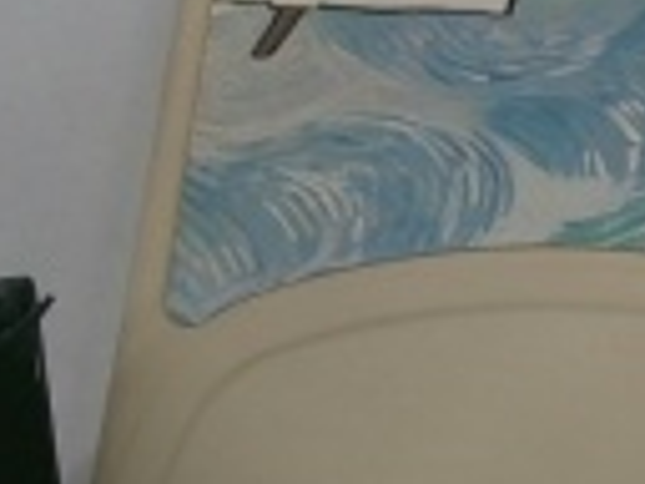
> The spot at pixel (501, 461): more than 46 mm from the lens or not?
a: No b: Yes
b
> Which is nearer to us in this shot, the spot at pixel (37, 466) or the spot at pixel (622, 7)?
a: the spot at pixel (622, 7) b: the spot at pixel (37, 466)
b
> Can you tell how far the spot at pixel (22, 7) is from the camera?
a: 280 mm b: 146 mm
b
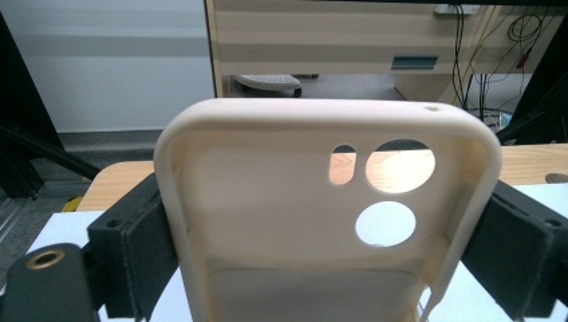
> The spot at pixel (377, 16): more than 3000 mm from the lens or not?
a: No b: Yes
a
> Which is nearer to us in this shot, the spot at pixel (185, 254) or the spot at pixel (107, 51)?
a: the spot at pixel (185, 254) b: the spot at pixel (107, 51)
a
> Can you tell how far the spot at pixel (142, 167) is from the camera?
a: 340 mm b: 212 mm
a
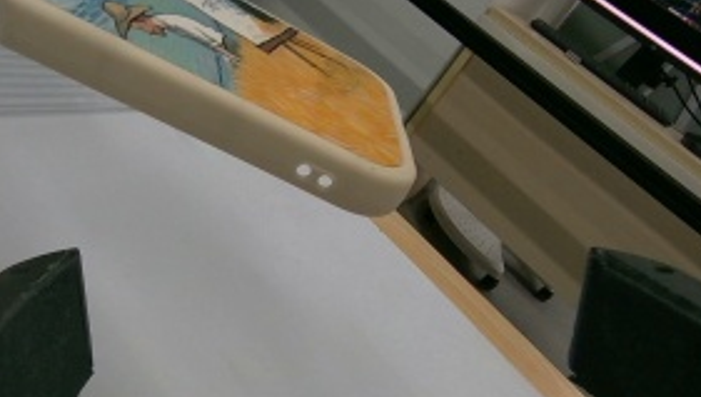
> The spot at pixel (280, 98): more than 60 mm from the lens or not?
a: Yes b: No
a
> Which is nearer to us in this shot, the spot at pixel (580, 11) or the spot at pixel (639, 390)?
a: the spot at pixel (639, 390) b: the spot at pixel (580, 11)
a
> Can you tell how far the spot at pixel (662, 313) is from the camera?
a: 79 mm b: 25 mm c: 44 mm
a
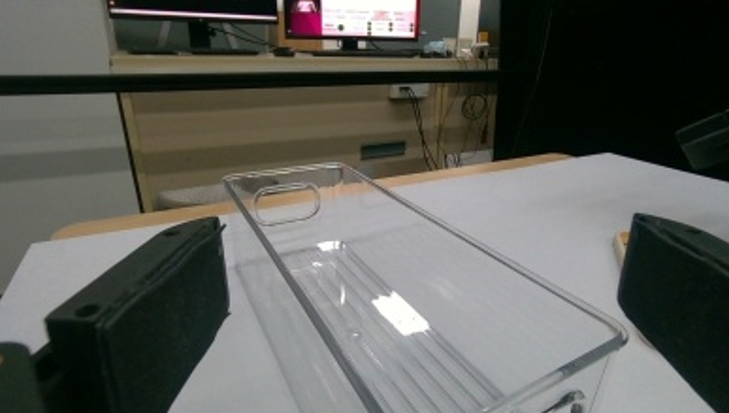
> The spot at pixel (53, 208): more than 3000 mm from the lens or not?
a: Yes b: No
b
> Which is nearer to us in this shot, the spot at pixel (428, 76) or the spot at pixel (577, 313)?
a: the spot at pixel (428, 76) b: the spot at pixel (577, 313)
b
> Can you tell how far the spot at pixel (711, 206) is from the camera?
a: 1278 mm b: 2129 mm c: 461 mm d: 767 mm
c
